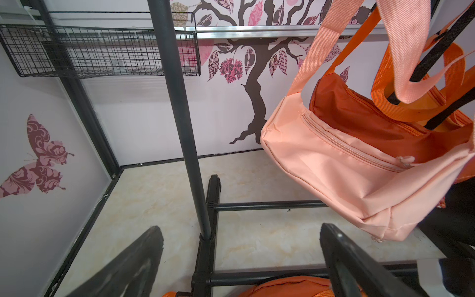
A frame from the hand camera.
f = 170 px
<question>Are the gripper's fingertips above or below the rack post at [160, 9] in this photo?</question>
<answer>below</answer>
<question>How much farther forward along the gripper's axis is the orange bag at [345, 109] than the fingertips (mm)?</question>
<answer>about 256 millimetres</answer>
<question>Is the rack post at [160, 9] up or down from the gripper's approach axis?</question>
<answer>up</answer>
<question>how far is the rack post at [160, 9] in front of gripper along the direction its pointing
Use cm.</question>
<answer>about 14.7 centimetres</answer>
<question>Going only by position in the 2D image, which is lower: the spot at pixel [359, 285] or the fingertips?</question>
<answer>the spot at pixel [359, 285]</answer>
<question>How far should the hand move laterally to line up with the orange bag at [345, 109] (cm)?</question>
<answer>right 20.9 centimetres</answer>
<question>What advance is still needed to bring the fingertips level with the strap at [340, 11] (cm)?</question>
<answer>about 21.7 centimetres</answer>
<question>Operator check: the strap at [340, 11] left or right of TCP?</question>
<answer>right</answer>
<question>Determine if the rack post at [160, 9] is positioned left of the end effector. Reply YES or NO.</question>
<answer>YES</answer>
